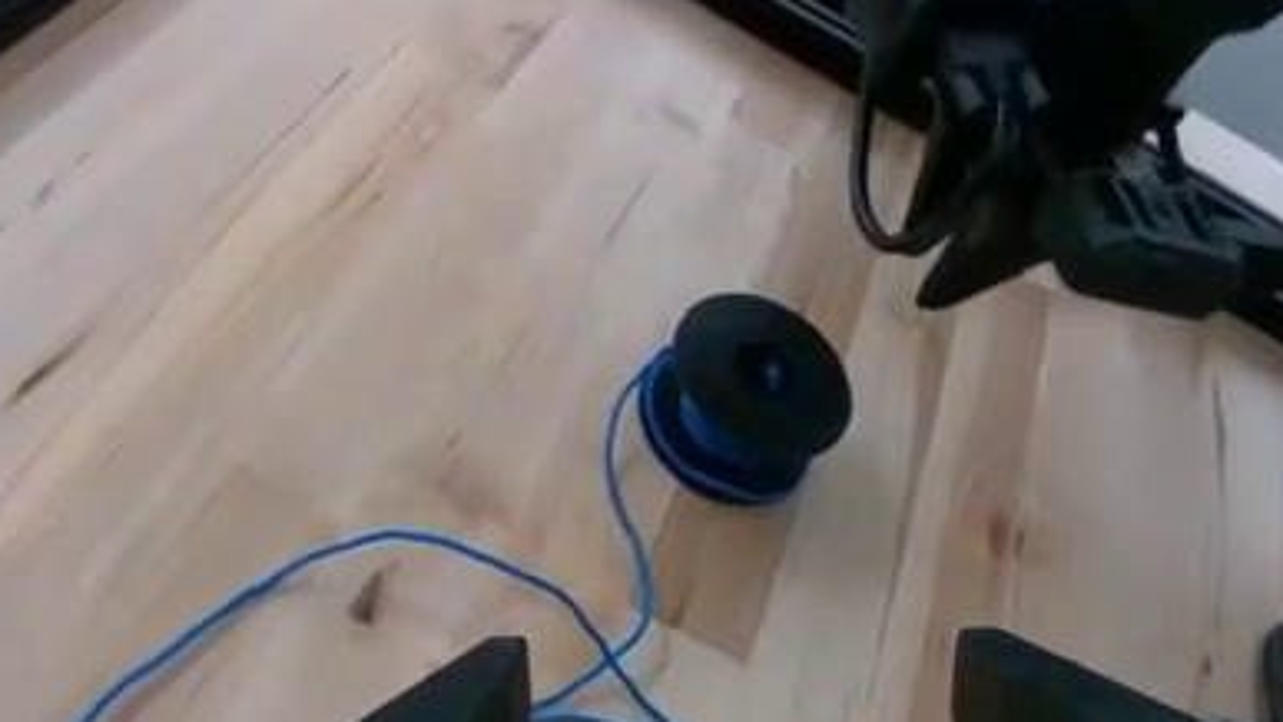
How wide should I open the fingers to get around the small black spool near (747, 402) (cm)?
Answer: Approximately 5.9 centimeters
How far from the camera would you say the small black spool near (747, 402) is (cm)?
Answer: Approximately 35.6 centimeters
